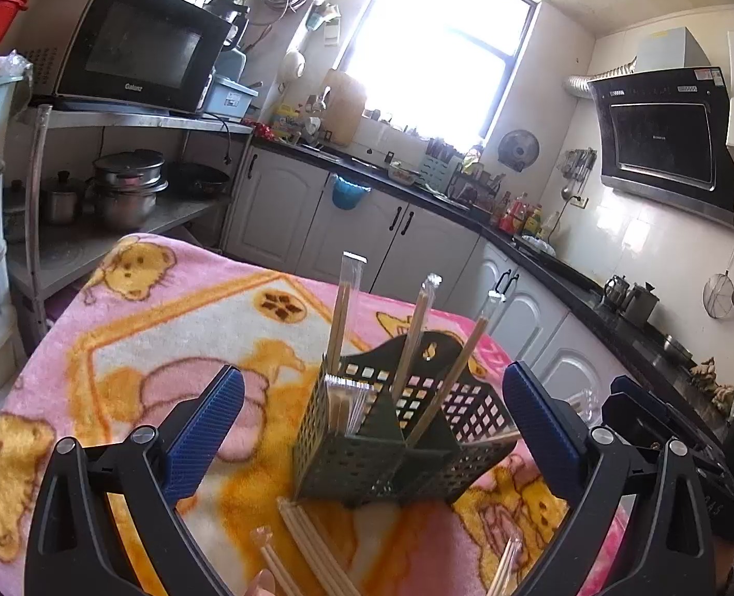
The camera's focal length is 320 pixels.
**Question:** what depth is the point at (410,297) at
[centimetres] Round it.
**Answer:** In this image, the depth of the point at (410,297) is roughly 171 centimetres.

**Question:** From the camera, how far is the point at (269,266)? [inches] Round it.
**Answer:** In camera coordinates, the point at (269,266) has a depth of 64 inches.

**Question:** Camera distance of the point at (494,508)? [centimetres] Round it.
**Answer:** In camera coordinates, the point at (494,508) has a depth of 29 centimetres.

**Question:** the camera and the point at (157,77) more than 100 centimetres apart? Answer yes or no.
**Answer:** no

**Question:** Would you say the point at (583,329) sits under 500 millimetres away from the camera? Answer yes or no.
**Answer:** no

